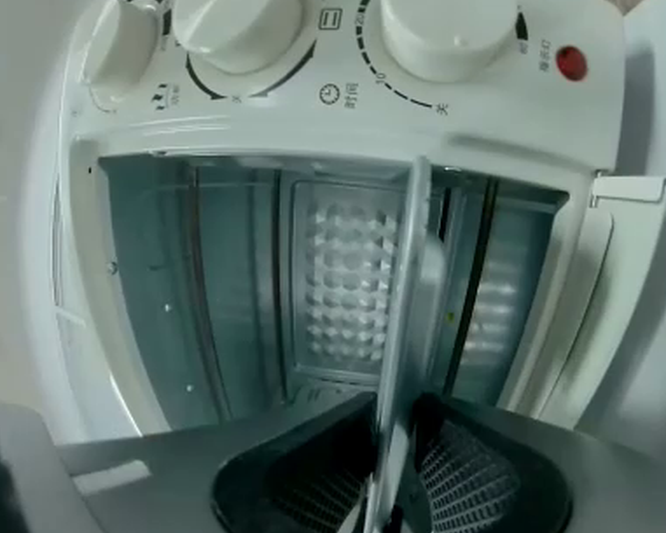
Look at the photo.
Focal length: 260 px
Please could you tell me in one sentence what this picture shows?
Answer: The picture shows a gripper holding a thin, silvery metal object at the opening of a white countertop oven.
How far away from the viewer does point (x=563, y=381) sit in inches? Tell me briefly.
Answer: 2.6 inches from the camera.
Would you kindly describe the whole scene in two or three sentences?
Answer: A white countertop oven with dials and a red indicator light stands with its door open, showing a metallic interior with rods running across it and a bumpy, textured panel. In the foreground, a gripper with dark, mesh-patterned finger pads holds a thin, silvery metal object seen edge-on at the oven's opening. The surroundings are pale and mostly plain.
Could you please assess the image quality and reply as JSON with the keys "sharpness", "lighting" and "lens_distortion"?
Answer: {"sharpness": "somewhat soft, with fine details slightly blurred", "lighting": "bright enough to see the scene clearly, with a cool tint and some reflections", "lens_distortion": "noticeable wide-angle curving of straight edges"}
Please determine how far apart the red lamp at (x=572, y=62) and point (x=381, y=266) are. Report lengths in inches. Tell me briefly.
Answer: Roughly 11.6 inches.
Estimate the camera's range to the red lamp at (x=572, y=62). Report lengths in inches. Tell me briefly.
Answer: Looks like 1.9 inches.
